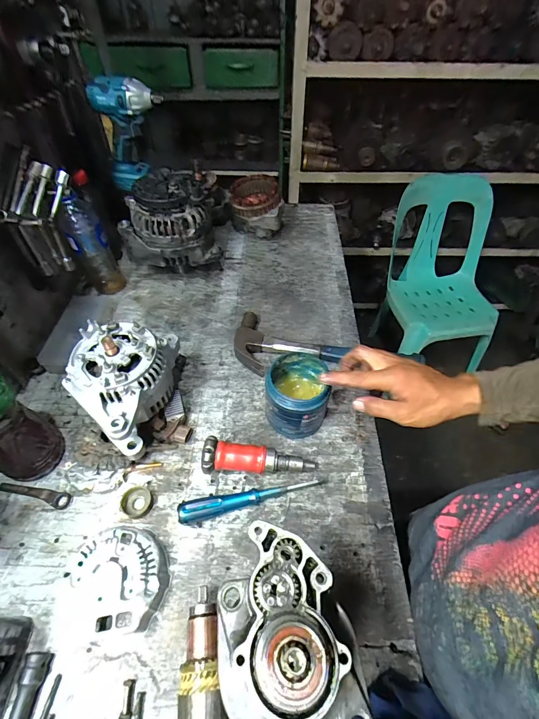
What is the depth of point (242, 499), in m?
0.450
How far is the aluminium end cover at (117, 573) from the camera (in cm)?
39.9
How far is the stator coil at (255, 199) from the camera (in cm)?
80.8
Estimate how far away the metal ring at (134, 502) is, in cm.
46.4
